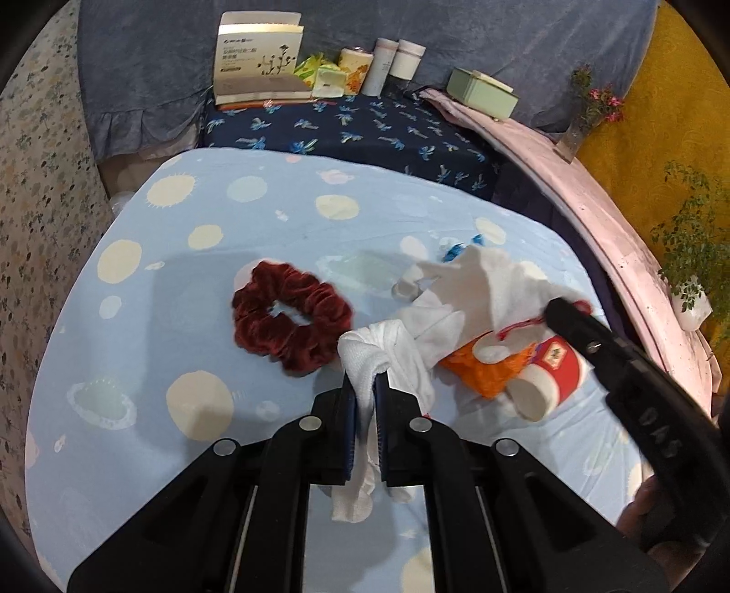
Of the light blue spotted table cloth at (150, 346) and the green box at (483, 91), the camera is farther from the green box.
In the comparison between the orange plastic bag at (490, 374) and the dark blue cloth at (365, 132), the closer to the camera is the orange plastic bag.
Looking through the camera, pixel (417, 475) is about six centimetres away.
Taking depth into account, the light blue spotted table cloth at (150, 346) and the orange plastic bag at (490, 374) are twenty-four centimetres apart.
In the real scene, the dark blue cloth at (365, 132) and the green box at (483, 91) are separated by forty-four centimetres, point to point.
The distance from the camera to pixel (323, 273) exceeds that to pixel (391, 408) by fourteen centimetres.
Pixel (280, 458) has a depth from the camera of six centimetres.
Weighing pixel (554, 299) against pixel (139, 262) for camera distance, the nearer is pixel (554, 299).
